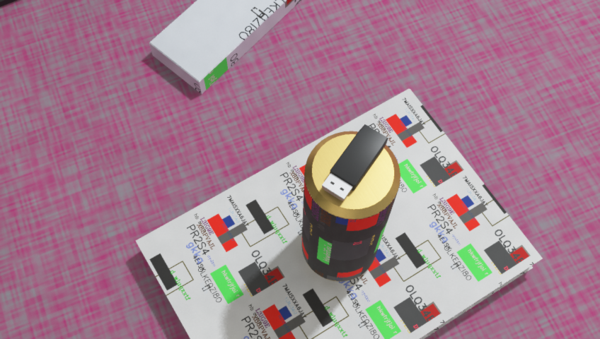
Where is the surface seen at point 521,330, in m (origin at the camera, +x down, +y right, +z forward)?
(0.115, 0.158, 0.529)

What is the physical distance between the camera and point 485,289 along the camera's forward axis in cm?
51.7

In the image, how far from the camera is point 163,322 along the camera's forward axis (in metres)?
0.529

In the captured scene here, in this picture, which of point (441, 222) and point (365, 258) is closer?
point (365, 258)

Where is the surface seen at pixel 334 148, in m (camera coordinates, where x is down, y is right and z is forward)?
(-0.012, 0.019, 0.411)

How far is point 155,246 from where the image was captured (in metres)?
0.527

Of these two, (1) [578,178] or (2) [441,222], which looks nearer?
(2) [441,222]

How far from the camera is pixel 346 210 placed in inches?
15.65

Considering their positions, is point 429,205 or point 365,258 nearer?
point 365,258

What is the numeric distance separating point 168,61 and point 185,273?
18.2 cm

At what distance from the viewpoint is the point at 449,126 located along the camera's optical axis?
1.954ft

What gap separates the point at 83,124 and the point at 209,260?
6.44 inches

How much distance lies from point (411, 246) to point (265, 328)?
0.387 ft

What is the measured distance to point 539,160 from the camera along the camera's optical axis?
584 millimetres

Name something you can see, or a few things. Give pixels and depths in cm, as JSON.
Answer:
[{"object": "can", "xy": [348, 221], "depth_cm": 40.3}]

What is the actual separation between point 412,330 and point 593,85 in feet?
0.876

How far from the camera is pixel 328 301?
512 millimetres

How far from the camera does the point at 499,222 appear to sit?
0.537 m
